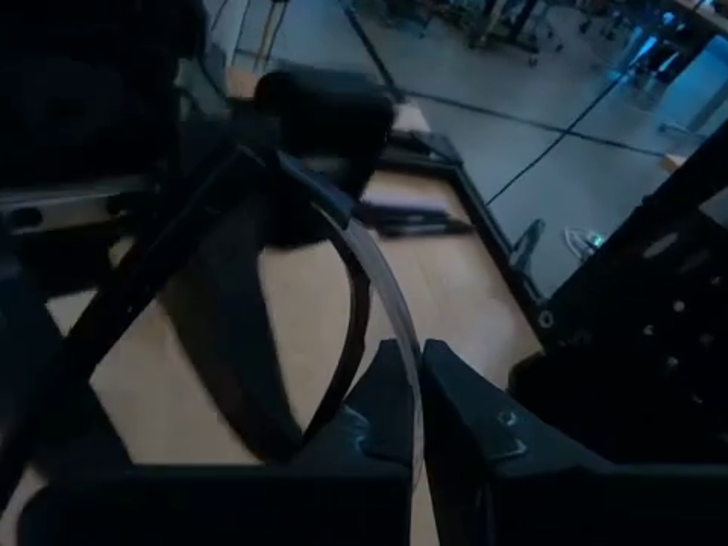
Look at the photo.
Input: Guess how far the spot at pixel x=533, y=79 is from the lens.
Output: 376.7 centimeters.
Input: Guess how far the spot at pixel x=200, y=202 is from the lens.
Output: 10.8 centimeters.
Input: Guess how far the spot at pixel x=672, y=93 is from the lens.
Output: 409.9 centimeters.
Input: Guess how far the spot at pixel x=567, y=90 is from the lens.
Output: 389.1 centimeters.
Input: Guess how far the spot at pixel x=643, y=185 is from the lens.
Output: 310.5 centimeters.
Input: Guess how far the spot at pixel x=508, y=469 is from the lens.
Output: 5.7 centimeters.
